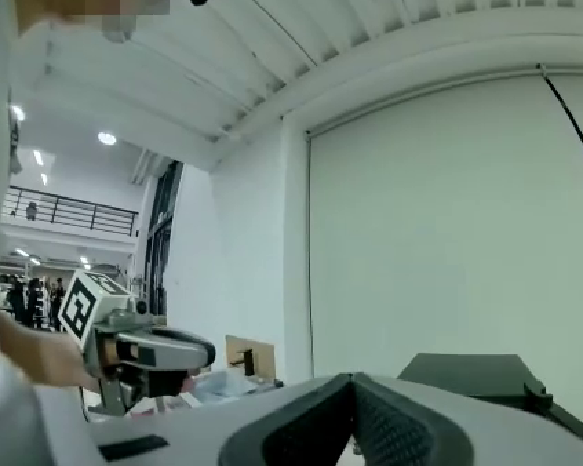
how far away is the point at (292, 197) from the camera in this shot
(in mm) 1483 mm
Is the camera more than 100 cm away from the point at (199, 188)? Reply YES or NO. YES
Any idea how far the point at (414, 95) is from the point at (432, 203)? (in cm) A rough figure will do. 80 cm
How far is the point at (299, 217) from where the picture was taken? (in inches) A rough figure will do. 59 in
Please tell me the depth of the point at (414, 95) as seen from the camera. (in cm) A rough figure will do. 114 cm
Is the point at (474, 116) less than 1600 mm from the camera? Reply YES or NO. YES
